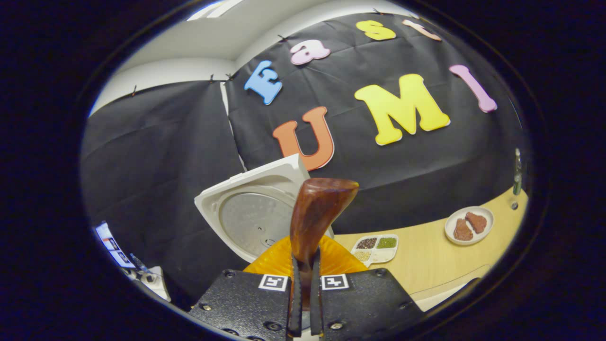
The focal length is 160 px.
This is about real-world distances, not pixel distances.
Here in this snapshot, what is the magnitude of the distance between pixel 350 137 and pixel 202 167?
2.886 feet

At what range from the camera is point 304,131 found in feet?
2.462

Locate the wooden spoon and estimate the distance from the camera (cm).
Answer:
(317, 213), 7.7 cm

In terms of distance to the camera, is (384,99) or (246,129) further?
(246,129)

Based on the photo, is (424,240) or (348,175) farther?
(348,175)

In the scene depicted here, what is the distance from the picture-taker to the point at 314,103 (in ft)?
2.300

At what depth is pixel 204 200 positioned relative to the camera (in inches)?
8.21

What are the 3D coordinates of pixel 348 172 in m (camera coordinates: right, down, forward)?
(0.193, -0.007, 0.657)

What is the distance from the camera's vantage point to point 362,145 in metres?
0.616

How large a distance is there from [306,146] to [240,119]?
0.548 m

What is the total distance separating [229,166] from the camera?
866 mm

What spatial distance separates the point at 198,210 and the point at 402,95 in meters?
1.233

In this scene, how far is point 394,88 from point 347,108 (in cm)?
25.9

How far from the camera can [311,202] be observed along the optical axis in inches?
2.95

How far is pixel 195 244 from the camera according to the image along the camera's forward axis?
0.594 meters

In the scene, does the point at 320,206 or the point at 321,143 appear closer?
the point at 320,206

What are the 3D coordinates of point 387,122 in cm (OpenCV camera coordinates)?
(35.3, -24.6, 54.5)

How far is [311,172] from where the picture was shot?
2.490 feet
